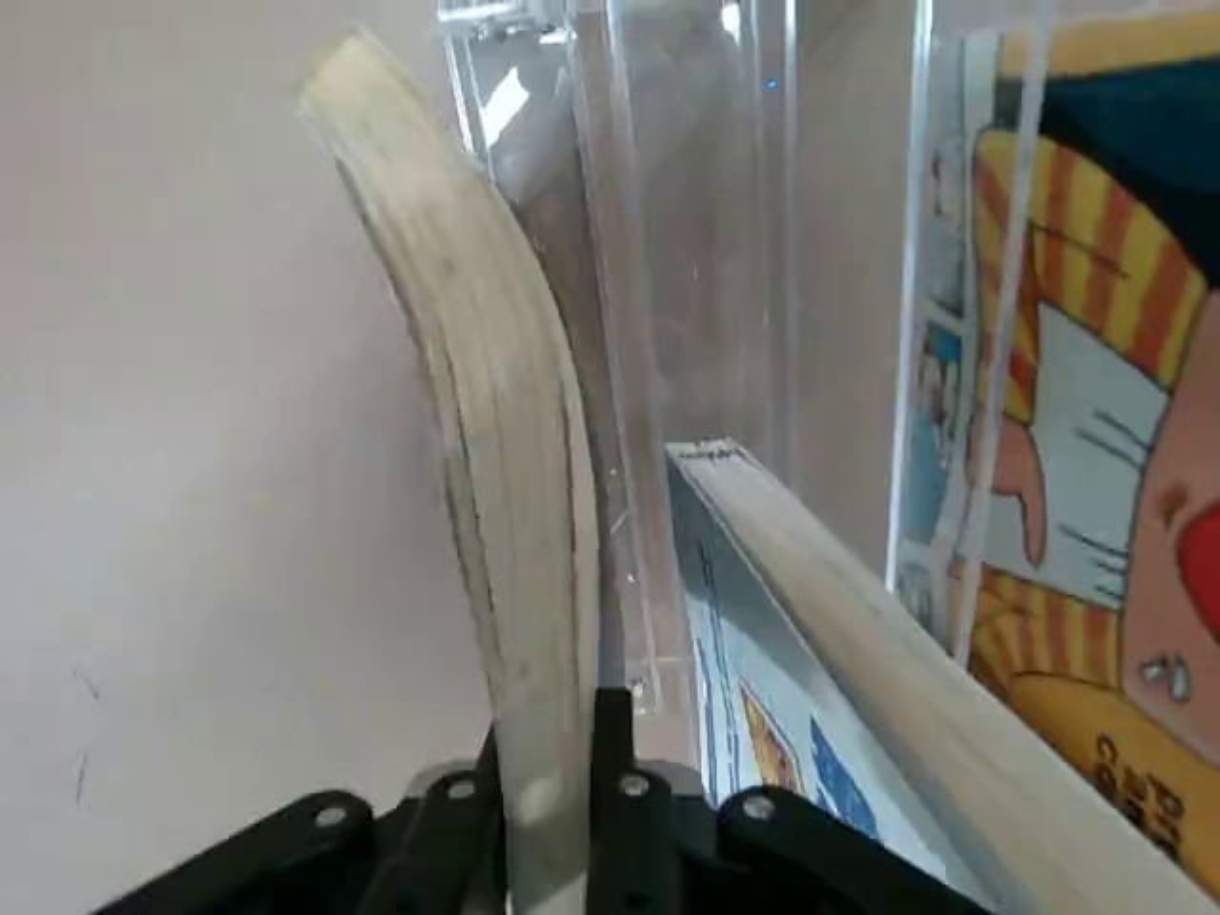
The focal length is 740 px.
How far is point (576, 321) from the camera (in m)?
0.31
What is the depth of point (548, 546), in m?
0.11
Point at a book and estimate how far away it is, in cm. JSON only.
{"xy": [467, 281], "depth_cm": 10.4}
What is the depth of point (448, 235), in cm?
10.4
